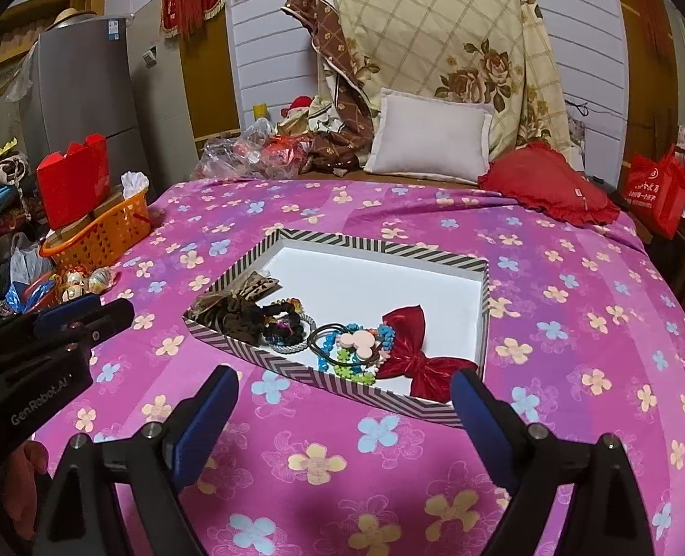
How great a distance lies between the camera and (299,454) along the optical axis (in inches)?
8.24

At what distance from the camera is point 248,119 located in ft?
3.95

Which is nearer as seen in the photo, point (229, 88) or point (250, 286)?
point (250, 286)

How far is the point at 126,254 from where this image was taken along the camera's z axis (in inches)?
21.78

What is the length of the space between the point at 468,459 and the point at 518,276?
0.29 meters

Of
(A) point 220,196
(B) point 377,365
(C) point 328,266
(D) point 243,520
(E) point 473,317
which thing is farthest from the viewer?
(A) point 220,196

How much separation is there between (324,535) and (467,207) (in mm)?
605

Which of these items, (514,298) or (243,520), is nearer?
(243,520)

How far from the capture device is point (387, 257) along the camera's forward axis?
0.41m

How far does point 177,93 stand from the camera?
1.18m

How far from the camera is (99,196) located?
49.0 cm

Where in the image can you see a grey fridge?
(88, 82)

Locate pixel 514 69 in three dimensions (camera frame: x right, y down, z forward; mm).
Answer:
(562, -694, 643)

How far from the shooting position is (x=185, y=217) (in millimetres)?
664

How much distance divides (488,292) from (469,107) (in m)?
0.88

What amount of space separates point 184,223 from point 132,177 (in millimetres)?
208

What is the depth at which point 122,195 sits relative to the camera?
1.734 feet

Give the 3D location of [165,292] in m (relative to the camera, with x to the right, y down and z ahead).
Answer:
(-0.288, 0.022, 0.412)
